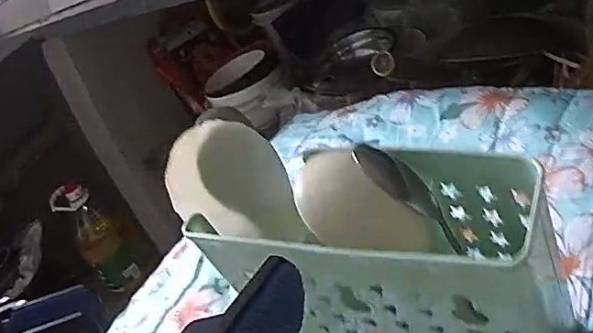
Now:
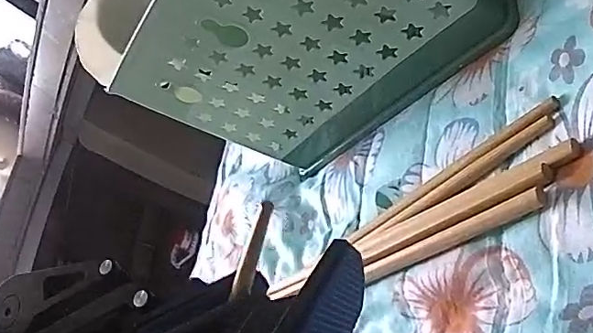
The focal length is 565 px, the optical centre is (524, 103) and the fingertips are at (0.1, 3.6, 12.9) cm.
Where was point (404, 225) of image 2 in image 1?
out of view
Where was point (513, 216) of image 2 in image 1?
out of view
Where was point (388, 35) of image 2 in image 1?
out of view
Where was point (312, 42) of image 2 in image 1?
out of view
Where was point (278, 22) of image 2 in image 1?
[405, 322]
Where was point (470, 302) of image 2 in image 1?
out of view
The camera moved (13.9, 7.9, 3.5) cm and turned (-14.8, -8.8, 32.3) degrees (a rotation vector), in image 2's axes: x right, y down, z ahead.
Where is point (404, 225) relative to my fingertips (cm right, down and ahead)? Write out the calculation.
Same point in image 1: out of view, so can't triangulate
Depth ≈ 22.9 cm
Right of the camera ≈ -5.0 cm
Down from the camera ≈ 5.1 cm
From the fingertips = (right, down, depth) − fingertips = (-5.0, 5.1, 22.9) − (0.1, 3.6, 12.9) = (-5.1, 1.5, 10.0) cm
Is that point where the fingertips would close? no
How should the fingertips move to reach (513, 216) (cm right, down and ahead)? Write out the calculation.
Same point in image 1: out of view, so can't triangulate
Depth ≈ 19.2 cm
Right of the camera = (x − centre x) × depth ÷ focal length = (513 − 524) × 19.2 ÷ 565 = -0.4 cm
Down from the camera = (y − centre y) × depth ÷ focal length = (216 − 103) × 19.2 ÷ 565 = 3.8 cm
From the fingertips = (right, down, depth) − fingertips = (-0.4, 3.8, 19.2) − (0.1, 3.6, 12.9) = (-0.5, 0.2, 6.3) cm
Is that point where the fingertips would close? no
